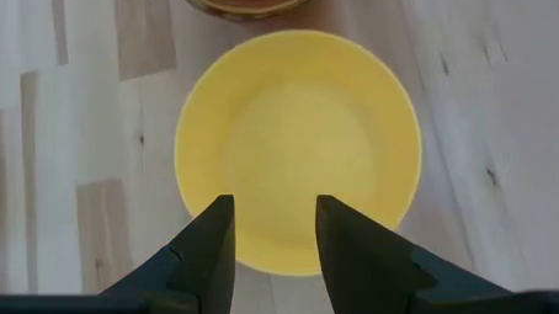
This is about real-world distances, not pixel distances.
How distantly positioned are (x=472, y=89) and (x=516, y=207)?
0.077 m

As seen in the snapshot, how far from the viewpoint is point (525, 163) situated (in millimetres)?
259

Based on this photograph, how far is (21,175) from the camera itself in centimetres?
29.0

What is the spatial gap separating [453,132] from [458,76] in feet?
0.122

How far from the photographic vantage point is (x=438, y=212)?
0.259m

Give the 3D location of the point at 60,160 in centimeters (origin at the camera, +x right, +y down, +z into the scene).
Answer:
(-16.7, 0.3, 28.9)

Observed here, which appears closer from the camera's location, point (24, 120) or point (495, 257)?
point (495, 257)

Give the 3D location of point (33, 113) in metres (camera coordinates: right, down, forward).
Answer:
(-0.195, -0.034, 0.298)

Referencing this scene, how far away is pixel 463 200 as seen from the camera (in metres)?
0.259

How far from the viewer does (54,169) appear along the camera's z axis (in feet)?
0.946

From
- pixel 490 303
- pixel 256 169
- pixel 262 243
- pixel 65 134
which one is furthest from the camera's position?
pixel 65 134

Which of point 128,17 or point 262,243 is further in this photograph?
point 128,17

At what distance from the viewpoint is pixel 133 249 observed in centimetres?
27.3

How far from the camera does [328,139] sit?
9.37 inches

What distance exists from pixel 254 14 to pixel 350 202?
118mm

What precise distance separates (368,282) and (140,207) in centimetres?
23.2

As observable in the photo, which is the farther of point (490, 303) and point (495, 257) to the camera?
point (495, 257)

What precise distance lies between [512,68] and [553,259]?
0.117 m

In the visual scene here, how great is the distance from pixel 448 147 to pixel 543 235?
72 mm

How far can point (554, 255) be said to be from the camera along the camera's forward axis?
9.81 inches

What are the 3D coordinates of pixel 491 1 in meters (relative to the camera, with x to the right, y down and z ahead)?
(0.140, -0.103, 0.276)

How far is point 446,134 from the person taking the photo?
0.872ft

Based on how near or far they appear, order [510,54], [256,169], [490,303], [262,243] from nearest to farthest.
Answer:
[490,303] < [262,243] < [256,169] < [510,54]
